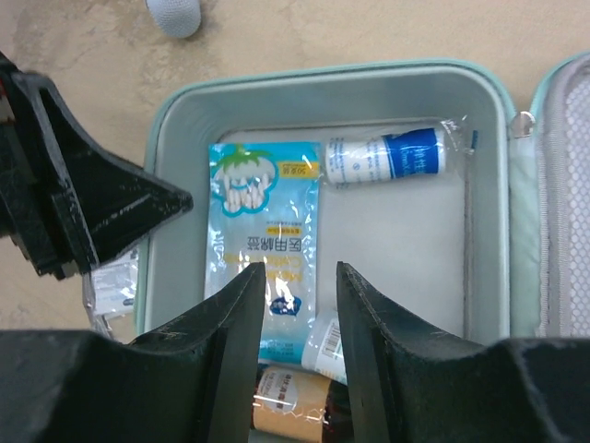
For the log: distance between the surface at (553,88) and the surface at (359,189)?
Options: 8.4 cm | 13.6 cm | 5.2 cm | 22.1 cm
13.6 cm
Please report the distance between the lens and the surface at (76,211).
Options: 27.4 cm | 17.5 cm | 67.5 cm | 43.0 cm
17.5 cm
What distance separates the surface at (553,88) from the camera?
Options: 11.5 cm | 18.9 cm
18.9 cm
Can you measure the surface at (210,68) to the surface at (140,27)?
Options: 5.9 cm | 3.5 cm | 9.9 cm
9.9 cm
